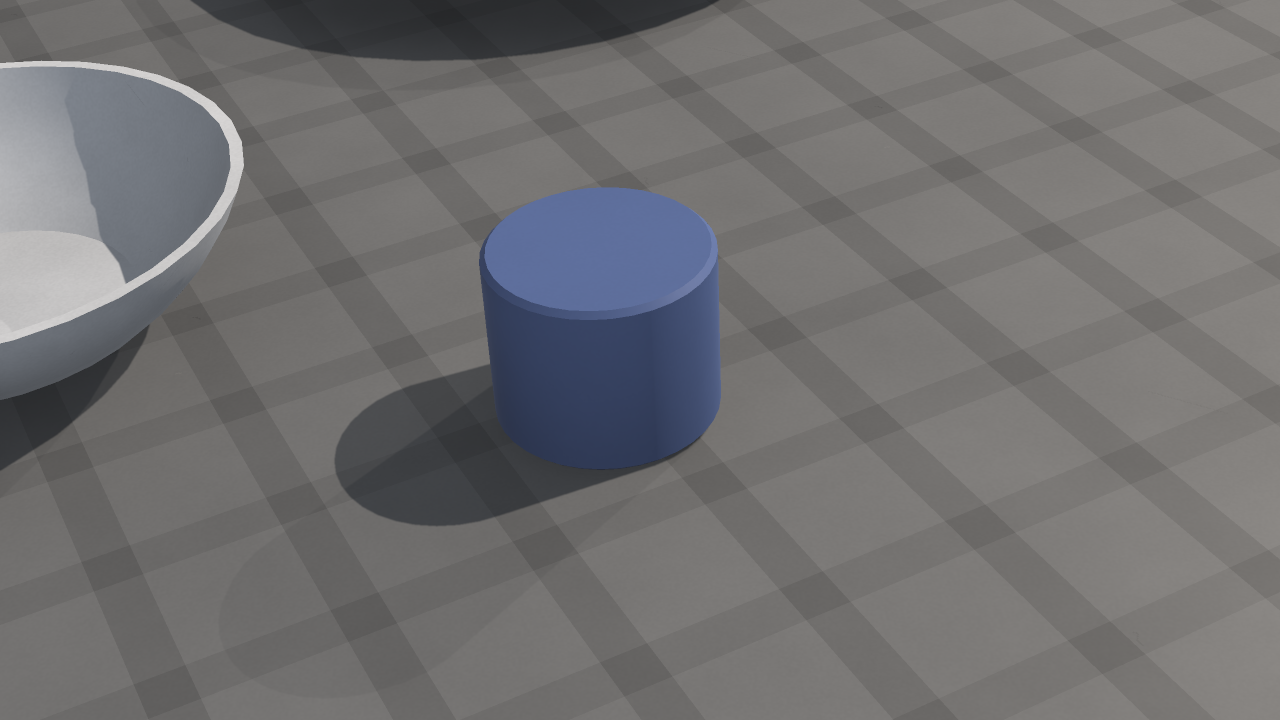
what is distance between the point at (94, 327) and the cylinder located at (603, 326)
~10.8cm.
What depth would a depth sensor at the camera report for the point at (1084, 227)?
~45.3cm.
What distance separates the cylinder located at (603, 326) from the camera?
~36.3cm.
Work out how far the point at (94, 327) is from the camera's viewpoint.
~38.4cm.
quick q: the point at (785, 492) under 50cm from the cam? Write 1 for yes and 0 for no.
1
Estimate the camera's range to the point at (105, 342).
~39.4cm.
What's the camera's distance to the point at (491, 386)?
~41.1cm.
